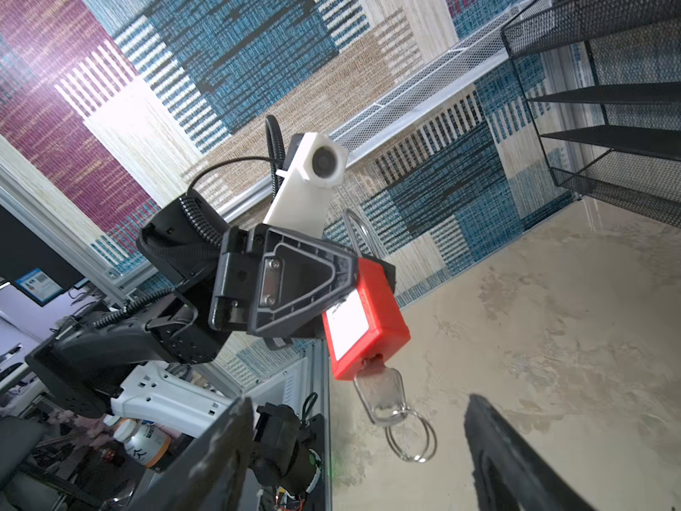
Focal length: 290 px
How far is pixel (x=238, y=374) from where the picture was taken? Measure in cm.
Roughly 81.4 centimetres.
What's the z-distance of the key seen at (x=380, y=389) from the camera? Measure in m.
0.126 metres.
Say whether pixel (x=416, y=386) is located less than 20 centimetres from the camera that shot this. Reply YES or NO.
NO
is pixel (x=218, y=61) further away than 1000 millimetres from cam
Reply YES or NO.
NO
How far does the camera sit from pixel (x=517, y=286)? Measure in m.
About 0.533 metres from the camera.
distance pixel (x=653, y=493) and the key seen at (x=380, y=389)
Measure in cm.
It comes to 35.7 centimetres.
